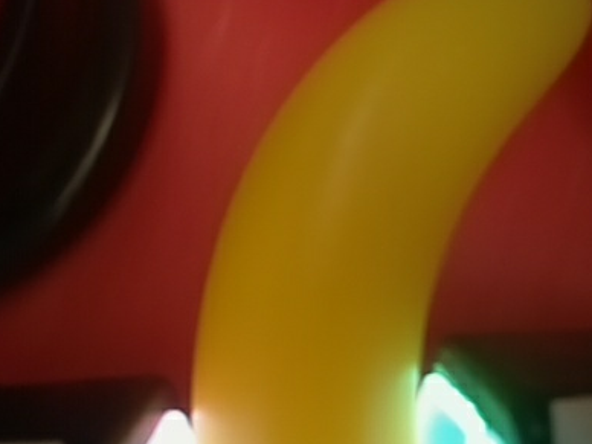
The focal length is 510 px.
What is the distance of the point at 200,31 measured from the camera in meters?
0.079

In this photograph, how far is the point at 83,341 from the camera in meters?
0.073

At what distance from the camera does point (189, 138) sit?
0.077 metres

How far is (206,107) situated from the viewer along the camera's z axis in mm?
77

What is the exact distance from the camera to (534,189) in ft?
0.239

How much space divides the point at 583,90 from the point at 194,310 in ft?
0.218

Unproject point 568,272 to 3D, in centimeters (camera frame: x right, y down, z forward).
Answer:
(4.0, 0.7, 7.1)

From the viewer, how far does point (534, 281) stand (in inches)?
2.81

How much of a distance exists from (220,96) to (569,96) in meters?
0.053

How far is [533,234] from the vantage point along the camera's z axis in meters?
0.072

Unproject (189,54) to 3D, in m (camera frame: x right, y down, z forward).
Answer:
(-0.016, -0.026, 0.078)

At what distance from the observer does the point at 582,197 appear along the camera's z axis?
72 mm

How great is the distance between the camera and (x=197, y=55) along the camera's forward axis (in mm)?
78

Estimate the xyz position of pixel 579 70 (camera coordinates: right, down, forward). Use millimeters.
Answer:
(43, -23, 74)

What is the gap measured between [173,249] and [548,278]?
0.180 ft
